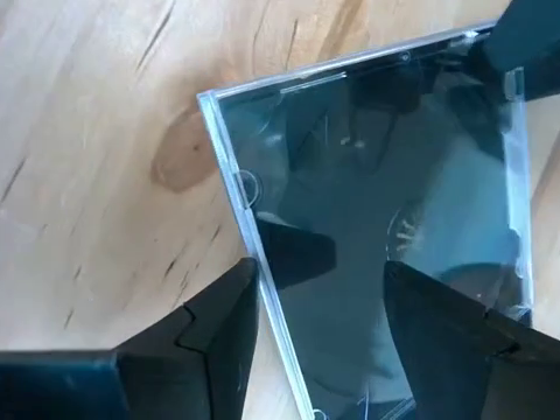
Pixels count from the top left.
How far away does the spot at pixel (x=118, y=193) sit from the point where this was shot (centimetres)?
12.1 centimetres, roughly.
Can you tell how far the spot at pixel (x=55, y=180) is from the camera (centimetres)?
Its depth is about 11.2 centimetres.
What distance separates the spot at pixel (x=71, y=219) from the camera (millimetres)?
That's 116 millimetres.
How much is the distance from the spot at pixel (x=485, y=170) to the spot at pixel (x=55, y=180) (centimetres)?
15.6 centimetres or so.
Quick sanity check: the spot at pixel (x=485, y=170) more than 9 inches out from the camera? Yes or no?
No.
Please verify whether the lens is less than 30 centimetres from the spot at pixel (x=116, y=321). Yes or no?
Yes.
